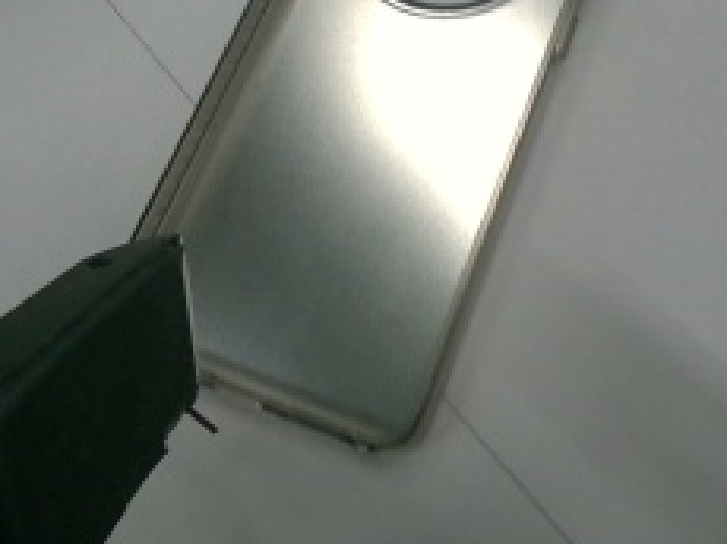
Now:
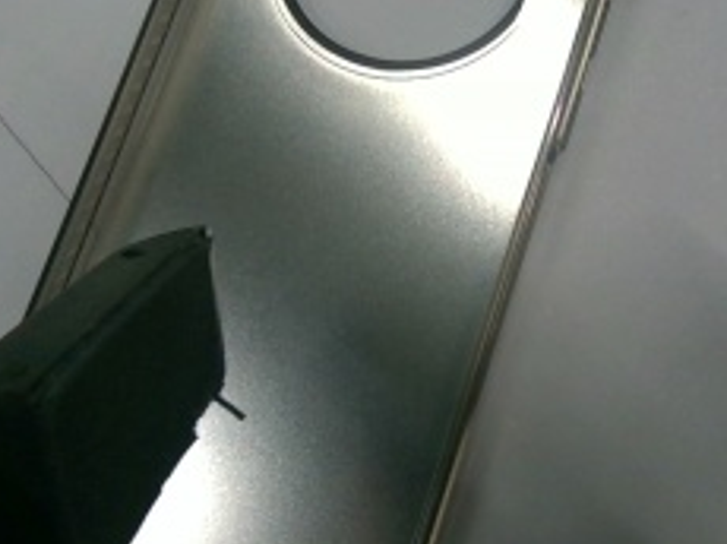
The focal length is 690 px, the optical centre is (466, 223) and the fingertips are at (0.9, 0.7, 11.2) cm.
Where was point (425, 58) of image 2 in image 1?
[460, 3]
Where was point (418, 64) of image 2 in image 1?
[455, 7]
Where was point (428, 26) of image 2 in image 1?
out of view
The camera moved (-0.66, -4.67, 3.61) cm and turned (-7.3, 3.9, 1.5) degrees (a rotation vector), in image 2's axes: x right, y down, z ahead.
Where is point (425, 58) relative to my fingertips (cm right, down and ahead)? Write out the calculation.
In image 1: (460, 3)
Lens distortion: small
Corrected for the turn = (460, 3) rotated by (7.3, -3.9, -1.5) degrees = (404, -99)
Disparity in y = -99 - 58 = -157 px
Pixels from centre = -99 - 223 = -322 px
Depth = (focal length * move down - pixels from centre * move ahead) / disparity = (690 * (-4.67) - (-322) * 3.61) / (-157) = (-3222.3 - (-1162.42)) / (-157) = -2059.88 / (-157) = 13.1 cm
Right of the camera = (x - centre x) * depth / focal length = (425 - 466) * 13.1 / 690 = -0.8 cm
Down from the camera = (y - centre y) * depth / focal length = (58 - 223) * 13.1 / 690 = -3.1 cm
From the fingertips = (right, down, depth) - fingertips = (-0.8, -3.1, 13.1) - (0.9, 0.7, 11.2) = (-1.7, -3.8, 1.9) cm
Would the fingertips close on that exact spot? no
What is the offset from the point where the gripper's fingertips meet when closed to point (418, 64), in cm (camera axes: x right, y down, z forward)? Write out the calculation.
In image 1: (455, 7)
Lens distortion: small
Corrected for the turn = (455, 7) rotated by (7.3, -3.9, -1.5) degrees = (399, -94)
Disparity in y = -94 - 64 = -158 px
Pixels from centre = -94 - 223 = -317 px
Depth = (focal length * move down - pixels from centre * move ahead) / disparity = (690 * (-4.67) - (-317) * 3.61) / (-158) = (-3222.3 - (-1144.37)) / (-158) = -2077.93 / (-158) = 13.2 cm
Right of the camera = (x - centre x) * depth / focal length = (418 - 466) * 13.2 / 690 = -0.9 cm
Down from the camera = (y - centre y) * depth / focal length = (64 - 223) * 13.2 / 690 = -3.0 cm
From the fingertips = (right, down, depth) - fingertips = (-0.9, -3.0, 13.2) - (0.9, 0.7, 11.2) = (-1.8, -3.7, 2.0) cm
Would the fingertips close on that exact spot? no
